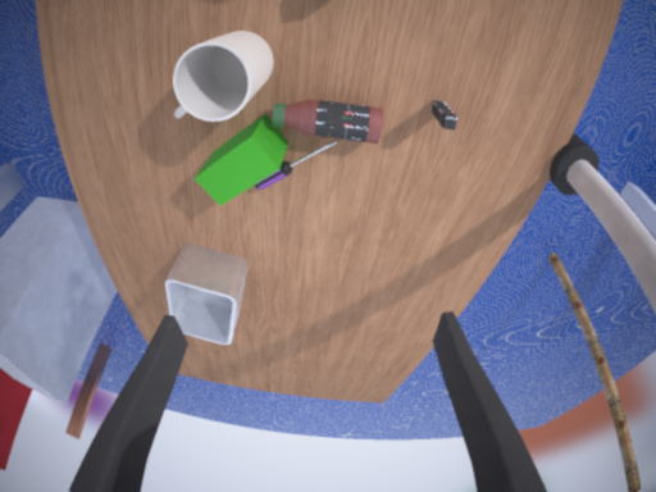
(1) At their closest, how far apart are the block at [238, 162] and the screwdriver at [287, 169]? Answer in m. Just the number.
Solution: 0.013
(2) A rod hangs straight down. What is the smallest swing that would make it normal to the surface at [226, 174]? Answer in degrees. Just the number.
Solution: 0
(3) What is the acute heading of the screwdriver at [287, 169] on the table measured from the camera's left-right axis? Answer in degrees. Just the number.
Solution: 31
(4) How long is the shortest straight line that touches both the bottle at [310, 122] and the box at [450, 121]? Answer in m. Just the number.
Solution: 0.065
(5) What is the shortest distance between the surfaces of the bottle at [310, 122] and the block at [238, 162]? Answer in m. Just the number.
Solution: 0.007
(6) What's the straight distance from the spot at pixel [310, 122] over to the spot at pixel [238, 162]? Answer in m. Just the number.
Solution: 0.093
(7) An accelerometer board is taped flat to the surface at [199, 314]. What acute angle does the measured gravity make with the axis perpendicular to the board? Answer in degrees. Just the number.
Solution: 90
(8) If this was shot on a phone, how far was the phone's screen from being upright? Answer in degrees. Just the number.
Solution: 46
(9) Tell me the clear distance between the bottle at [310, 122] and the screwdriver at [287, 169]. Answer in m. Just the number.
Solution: 0.011
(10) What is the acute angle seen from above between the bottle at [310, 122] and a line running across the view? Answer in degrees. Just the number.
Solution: 6
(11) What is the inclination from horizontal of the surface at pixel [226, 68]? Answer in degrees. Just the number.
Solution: 0
